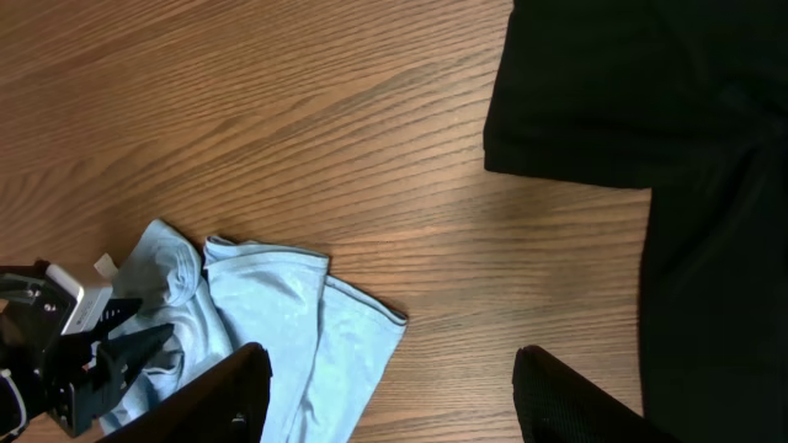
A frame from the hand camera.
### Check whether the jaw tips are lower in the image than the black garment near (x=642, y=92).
yes

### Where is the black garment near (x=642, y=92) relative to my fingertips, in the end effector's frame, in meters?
right: 0.158, up: 0.040 and forward: 0.190

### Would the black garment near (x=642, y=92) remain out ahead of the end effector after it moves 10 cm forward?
yes

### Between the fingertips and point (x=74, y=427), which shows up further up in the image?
the fingertips

